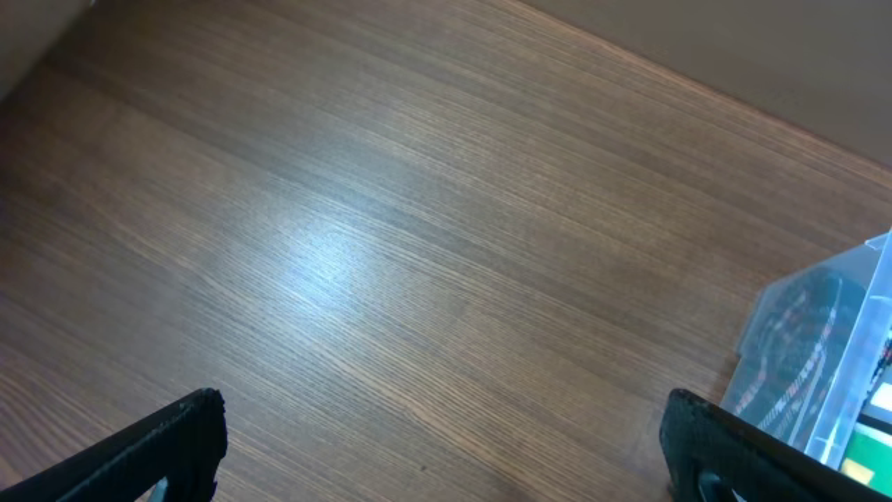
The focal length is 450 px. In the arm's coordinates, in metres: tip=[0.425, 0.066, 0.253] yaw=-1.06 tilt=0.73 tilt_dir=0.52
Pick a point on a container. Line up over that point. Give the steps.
Container: at (816, 332)
Going straight down, the gripper lands at: (449, 389)
Error right in the picture ≈ 0.220 m
Error up in the picture ≈ 0.035 m
Picture right, in the arm's axes = (cos(yaw), sin(yaw)) = (cos(-1.06), sin(-1.06)) = (0.489, -0.872)
Picture up, in the arm's axes = (-sin(yaw), cos(yaw)) = (0.872, 0.489)
Move = error right · picture right + error up · picture up = 0.220 · (0.489, -0.872) + 0.035 · (0.872, 0.489) = (0.138, -0.175) m
New position = tip + move = (0.425, 0.066) + (0.138, -0.175) = (0.563, -0.109) m
Length of the move = √(0.138² + (-0.175)²) = 0.223 m
Lined up already (within 0.02 m)? 0.223 ≥ 0.02, so no
